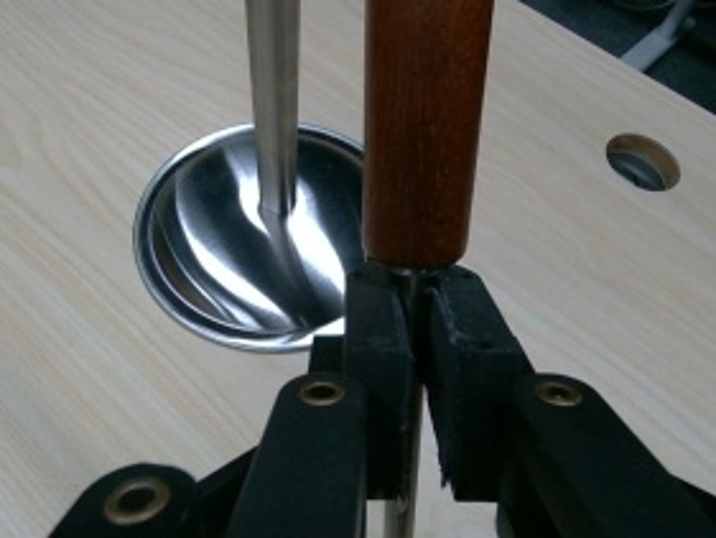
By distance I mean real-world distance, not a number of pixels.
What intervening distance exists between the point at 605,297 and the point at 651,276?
34 mm

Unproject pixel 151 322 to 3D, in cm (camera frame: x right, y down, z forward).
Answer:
(-9.8, 2.6, 26.4)

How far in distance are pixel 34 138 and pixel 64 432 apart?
17.6 cm

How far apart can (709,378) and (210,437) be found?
9.76 inches

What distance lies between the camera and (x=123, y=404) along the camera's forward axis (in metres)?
0.24

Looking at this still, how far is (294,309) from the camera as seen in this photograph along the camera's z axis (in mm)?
273

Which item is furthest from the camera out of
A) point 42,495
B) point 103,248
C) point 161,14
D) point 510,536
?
point 161,14

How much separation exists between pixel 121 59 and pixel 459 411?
36.2cm

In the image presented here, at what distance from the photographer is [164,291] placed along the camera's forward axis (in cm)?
26.9

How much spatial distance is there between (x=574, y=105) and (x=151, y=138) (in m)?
0.28

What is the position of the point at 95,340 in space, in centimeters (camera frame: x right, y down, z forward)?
(-12.1, 3.3, 25.6)

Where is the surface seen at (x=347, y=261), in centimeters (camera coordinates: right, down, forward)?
(-0.5, -0.4, 29.0)

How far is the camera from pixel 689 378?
0.28m

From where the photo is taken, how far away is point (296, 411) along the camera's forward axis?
0.223ft

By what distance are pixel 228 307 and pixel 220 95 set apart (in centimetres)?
15.3

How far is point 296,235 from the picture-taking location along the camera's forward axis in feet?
0.96

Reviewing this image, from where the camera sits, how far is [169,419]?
240mm

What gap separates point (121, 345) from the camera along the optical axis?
0.26 meters

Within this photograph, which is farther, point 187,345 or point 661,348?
point 661,348

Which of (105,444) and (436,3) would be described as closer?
(436,3)

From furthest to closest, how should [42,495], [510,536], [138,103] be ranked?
[138,103] > [42,495] > [510,536]

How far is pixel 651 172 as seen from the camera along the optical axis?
36.9cm

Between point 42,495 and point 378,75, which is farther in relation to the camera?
point 42,495
